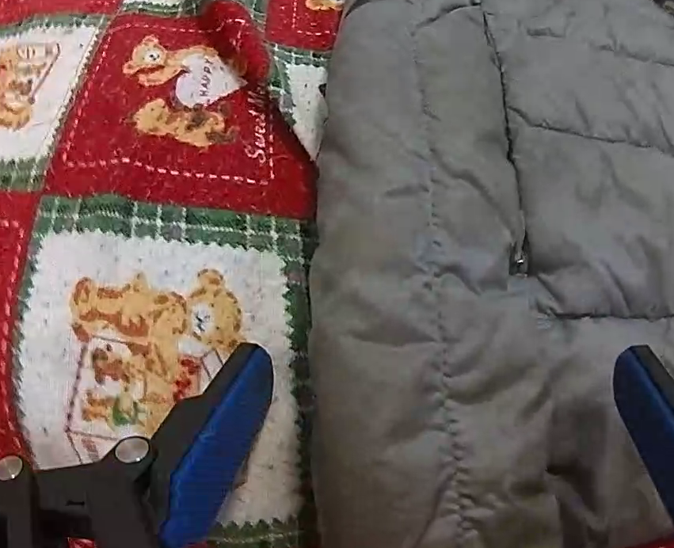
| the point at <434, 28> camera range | 184 mm |
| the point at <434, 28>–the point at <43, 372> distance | 186 mm |
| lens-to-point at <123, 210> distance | 135 mm |
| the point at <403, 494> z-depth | 94 mm |
